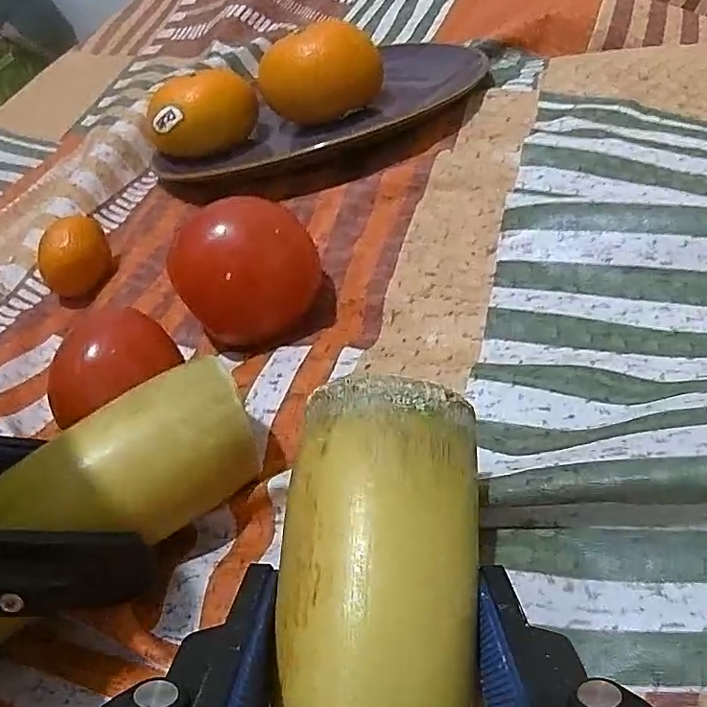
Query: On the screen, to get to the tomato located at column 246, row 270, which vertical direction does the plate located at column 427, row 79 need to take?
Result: down
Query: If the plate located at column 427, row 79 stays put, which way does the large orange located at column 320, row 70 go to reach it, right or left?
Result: right
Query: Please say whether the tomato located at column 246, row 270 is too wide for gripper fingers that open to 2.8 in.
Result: no
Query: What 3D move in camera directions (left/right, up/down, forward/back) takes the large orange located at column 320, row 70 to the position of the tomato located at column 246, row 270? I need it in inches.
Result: left 0.5 in / down 5.2 in / back 3.3 in
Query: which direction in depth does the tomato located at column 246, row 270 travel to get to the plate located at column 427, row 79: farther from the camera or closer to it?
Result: farther
